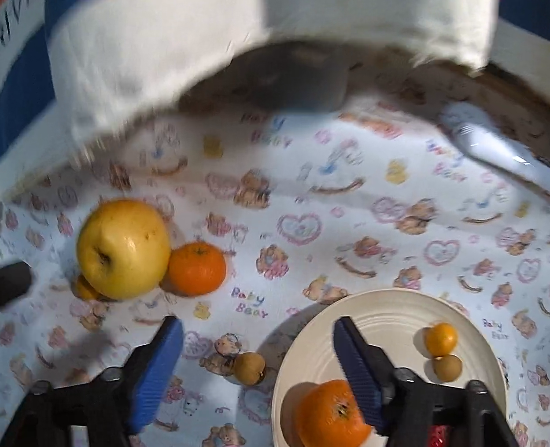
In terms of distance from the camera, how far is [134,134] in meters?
0.192

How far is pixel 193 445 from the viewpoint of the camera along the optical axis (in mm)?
131

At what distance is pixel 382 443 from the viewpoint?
5.11 inches

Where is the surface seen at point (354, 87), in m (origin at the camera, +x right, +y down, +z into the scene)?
(0.078, -0.133, 0.231)

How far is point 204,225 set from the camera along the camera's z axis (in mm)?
240

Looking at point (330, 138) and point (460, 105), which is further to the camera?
point (460, 105)

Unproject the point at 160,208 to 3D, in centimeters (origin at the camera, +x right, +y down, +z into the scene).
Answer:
(-10.8, -1.5, 24.0)

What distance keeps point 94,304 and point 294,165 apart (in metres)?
0.226

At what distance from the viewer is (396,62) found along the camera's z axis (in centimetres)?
22.9

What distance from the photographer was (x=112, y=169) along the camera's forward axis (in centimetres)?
21.9

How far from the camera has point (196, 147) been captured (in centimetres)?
19.2

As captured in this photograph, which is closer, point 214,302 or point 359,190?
point 359,190

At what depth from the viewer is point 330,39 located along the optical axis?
0.111 m

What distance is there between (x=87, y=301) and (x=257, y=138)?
22.3 centimetres

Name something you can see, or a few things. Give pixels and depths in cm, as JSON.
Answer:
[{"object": "cream plate", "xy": [391, 305], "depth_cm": 20.6}, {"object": "small brown fruit", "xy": [250, 367], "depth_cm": 16.5}]

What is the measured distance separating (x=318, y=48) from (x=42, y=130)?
19.7 centimetres

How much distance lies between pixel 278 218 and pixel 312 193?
0.038 m

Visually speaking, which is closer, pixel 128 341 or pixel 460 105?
pixel 128 341
